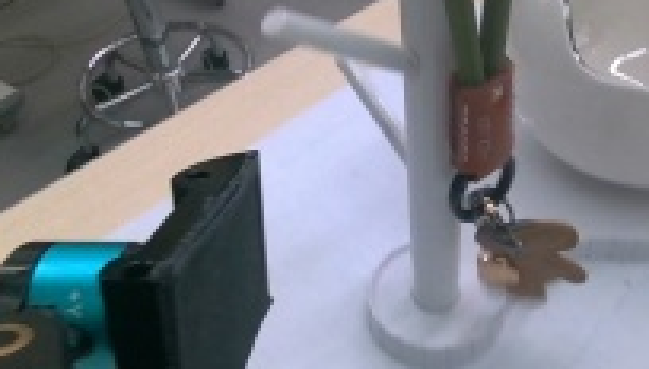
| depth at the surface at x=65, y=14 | 175.1 centimeters |
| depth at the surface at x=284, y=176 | 36.4 centimeters |
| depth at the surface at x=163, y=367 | 7.8 centimeters |
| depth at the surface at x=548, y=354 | 27.4 centimeters |
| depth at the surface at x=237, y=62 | 148.8 centimeters |
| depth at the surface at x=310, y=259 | 32.4 centimeters |
